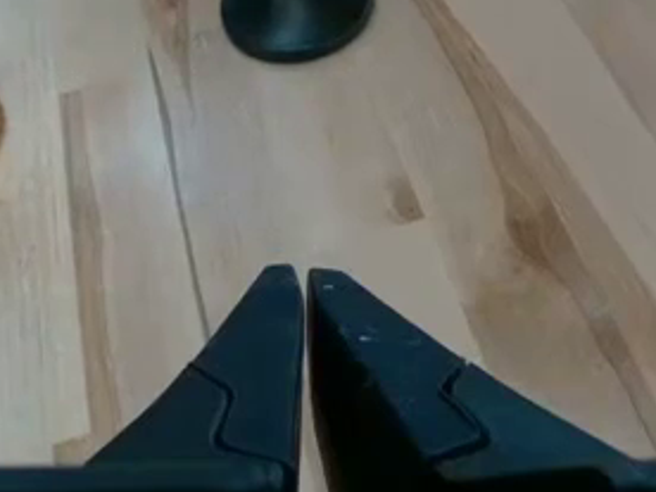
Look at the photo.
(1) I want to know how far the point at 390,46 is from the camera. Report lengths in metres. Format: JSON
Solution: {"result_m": 0.326}
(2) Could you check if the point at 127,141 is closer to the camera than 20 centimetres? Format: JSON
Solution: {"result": false}
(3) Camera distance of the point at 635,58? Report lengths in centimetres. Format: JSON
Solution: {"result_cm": 31.1}
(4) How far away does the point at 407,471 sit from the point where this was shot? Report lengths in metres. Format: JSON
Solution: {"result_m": 0.069}
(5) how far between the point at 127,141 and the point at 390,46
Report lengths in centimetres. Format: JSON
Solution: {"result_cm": 11.8}
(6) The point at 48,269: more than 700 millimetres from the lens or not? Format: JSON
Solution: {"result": false}
